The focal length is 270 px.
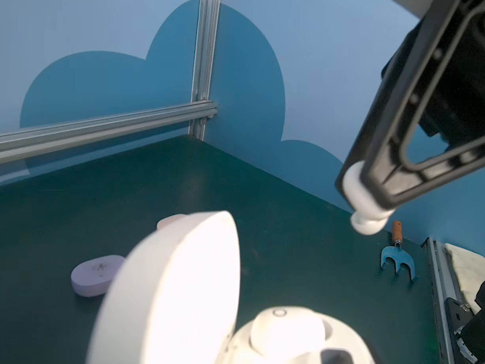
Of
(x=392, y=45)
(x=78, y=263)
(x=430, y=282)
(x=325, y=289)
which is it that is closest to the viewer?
(x=78, y=263)

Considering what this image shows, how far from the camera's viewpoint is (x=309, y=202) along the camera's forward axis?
0.641 metres

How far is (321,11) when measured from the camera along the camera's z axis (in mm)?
587

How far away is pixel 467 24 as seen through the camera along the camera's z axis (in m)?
0.079

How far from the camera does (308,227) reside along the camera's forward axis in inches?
21.63

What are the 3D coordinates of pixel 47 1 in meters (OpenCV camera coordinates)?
(-0.272, -0.243, 0.469)

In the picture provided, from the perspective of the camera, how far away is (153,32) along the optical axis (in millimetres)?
626

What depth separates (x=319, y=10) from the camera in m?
0.589

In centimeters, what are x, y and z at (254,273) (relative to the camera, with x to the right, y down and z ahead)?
(2.1, 13.8, 41.8)

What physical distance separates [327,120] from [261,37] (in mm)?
245

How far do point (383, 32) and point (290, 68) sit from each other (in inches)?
8.54

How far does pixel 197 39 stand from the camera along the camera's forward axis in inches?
28.73

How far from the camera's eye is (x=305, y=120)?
0.684 meters

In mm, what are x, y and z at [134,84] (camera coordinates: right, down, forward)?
(-219, -190, 636)

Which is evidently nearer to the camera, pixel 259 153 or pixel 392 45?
pixel 392 45

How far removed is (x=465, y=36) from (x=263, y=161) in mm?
696

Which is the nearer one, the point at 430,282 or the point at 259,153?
the point at 430,282

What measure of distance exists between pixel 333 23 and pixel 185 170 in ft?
1.470

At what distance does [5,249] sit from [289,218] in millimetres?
429

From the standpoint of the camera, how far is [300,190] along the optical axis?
0.682 metres

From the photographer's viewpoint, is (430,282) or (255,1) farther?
(255,1)

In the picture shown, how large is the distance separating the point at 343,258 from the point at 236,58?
1.749ft

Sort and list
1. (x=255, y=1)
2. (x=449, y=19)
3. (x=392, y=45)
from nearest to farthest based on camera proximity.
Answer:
1. (x=449, y=19)
2. (x=392, y=45)
3. (x=255, y=1)
